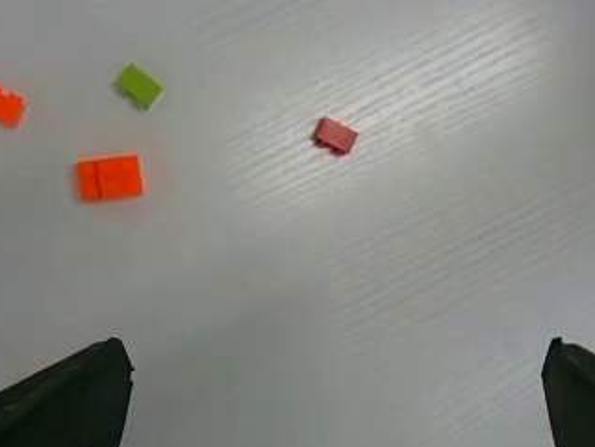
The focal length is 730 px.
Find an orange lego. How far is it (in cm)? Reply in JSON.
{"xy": [112, 175], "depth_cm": 28.4}
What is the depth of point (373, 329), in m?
0.327
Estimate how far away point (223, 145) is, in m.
0.303
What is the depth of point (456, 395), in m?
0.340
